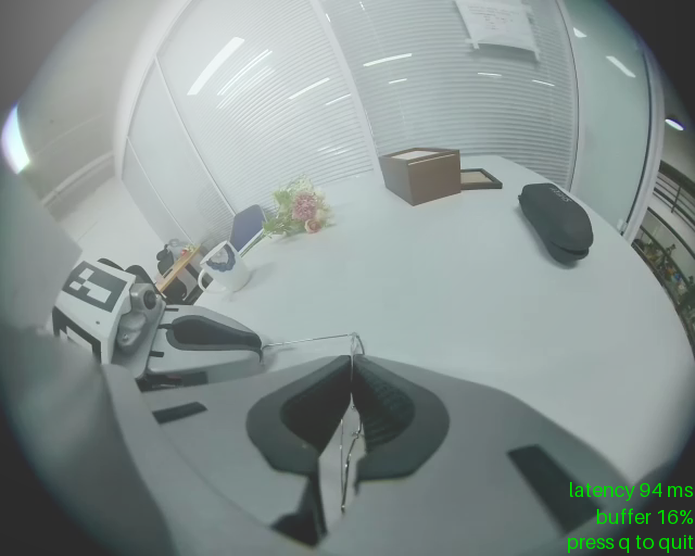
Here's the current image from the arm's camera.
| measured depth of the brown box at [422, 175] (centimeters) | 28.2 |
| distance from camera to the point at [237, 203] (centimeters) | 98.5 |
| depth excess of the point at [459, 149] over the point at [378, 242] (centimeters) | 27.0 |
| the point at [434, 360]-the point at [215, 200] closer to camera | point at [434, 360] |
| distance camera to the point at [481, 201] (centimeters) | 26.2 |
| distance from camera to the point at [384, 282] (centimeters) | 20.1 |
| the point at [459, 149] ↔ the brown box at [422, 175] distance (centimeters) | 55.4 |
